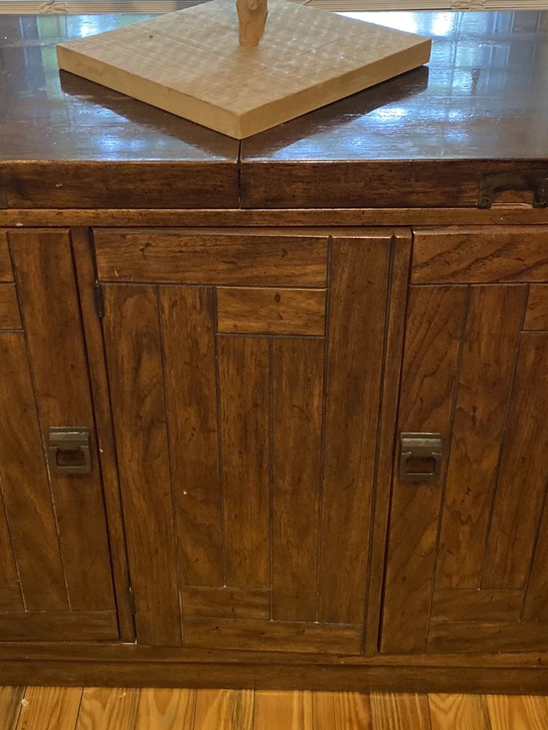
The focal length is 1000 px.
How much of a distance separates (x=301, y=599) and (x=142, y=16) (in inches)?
32.8

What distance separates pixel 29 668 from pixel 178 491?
0.42 m

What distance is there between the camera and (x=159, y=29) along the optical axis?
4.14 ft

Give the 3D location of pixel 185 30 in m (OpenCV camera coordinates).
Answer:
(-0.11, -0.43, 1.26)

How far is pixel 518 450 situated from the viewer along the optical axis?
123 centimetres

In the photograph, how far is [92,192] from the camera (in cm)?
104

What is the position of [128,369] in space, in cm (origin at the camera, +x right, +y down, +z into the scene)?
(-17, 1, 117)

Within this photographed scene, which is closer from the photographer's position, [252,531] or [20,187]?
[20,187]

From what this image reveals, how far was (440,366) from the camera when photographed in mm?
1157

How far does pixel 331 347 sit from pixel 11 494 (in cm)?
46

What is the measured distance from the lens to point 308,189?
104 cm

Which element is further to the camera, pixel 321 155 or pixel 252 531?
pixel 252 531

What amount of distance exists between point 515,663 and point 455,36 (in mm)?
878

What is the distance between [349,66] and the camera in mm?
1150

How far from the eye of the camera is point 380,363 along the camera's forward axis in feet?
3.79

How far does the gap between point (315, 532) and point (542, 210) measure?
0.51 metres

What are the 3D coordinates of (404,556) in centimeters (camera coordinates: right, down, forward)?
(17, 25, 132)

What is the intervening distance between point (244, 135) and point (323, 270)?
0.17 metres

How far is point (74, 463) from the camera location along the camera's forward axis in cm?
125

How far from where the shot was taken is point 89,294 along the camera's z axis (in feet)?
3.66

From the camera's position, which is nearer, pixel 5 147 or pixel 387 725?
pixel 5 147
